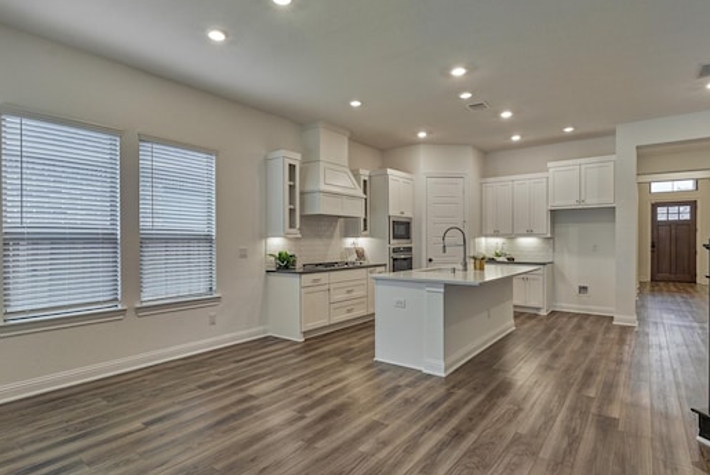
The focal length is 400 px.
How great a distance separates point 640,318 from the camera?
260 inches

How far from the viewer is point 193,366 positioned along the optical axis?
4130 millimetres

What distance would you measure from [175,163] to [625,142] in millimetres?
6221

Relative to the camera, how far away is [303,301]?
515 cm

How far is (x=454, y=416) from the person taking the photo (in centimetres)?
298

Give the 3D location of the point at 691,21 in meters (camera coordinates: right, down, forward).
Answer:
(2.69, -1.73, 3.29)

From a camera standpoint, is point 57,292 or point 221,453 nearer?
point 221,453

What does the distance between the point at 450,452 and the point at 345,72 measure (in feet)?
11.8

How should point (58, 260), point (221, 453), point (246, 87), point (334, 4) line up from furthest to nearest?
1. point (246, 87)
2. point (58, 260)
3. point (334, 4)
4. point (221, 453)

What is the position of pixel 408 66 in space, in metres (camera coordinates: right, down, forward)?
(0.55, -1.73, 4.13)

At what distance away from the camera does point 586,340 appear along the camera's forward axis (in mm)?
5181

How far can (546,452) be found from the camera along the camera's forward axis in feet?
8.14

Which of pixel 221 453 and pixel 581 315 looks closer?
pixel 221 453

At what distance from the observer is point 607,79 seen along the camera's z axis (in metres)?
4.45

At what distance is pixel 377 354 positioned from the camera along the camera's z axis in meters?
4.31

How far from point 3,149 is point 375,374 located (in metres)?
3.74

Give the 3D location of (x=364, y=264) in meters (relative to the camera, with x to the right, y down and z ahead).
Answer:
(0.15, 0.42, 6.30)

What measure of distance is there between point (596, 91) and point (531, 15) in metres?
2.20

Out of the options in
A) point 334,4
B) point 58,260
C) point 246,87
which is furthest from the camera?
point 246,87

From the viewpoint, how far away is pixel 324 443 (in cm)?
258

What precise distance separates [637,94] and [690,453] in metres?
4.11

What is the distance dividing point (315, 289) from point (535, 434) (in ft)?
10.5

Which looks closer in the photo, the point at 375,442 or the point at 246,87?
the point at 375,442
